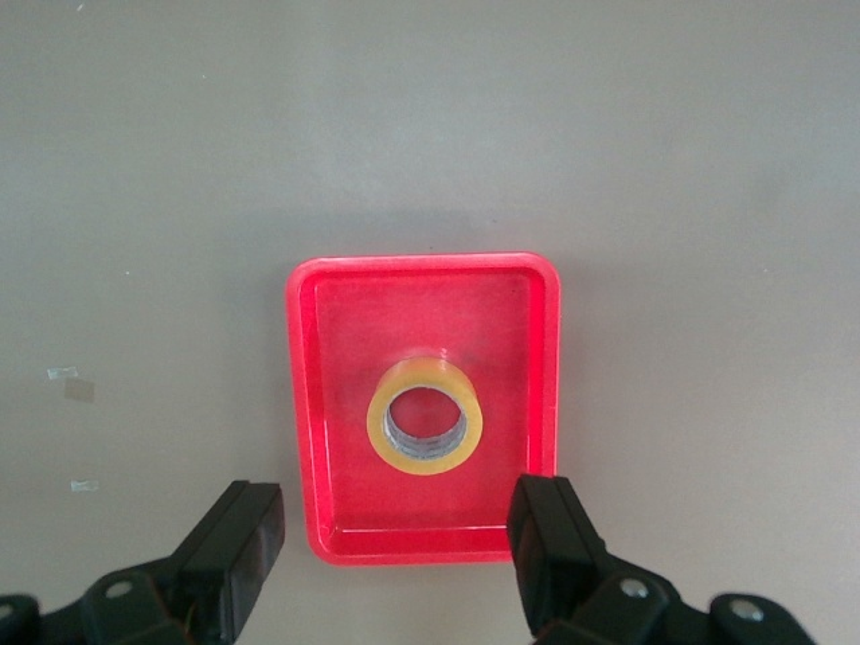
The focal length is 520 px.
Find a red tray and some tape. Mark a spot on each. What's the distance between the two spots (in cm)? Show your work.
Red tray: pixel (479, 312), depth ≈ 53.5 cm
Tape: pixel (417, 456), depth ≈ 52.3 cm
Gap in the image plane ≈ 15.8 cm
Depth gap = 53.5 - 52.3 = 1.2 cm
Total distance = √(gap in the image plane² + depth gap²) = √(15.8² + 1.2²) = 15.8 cm
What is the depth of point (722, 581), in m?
0.600
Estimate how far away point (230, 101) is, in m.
0.495
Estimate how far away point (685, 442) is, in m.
0.565
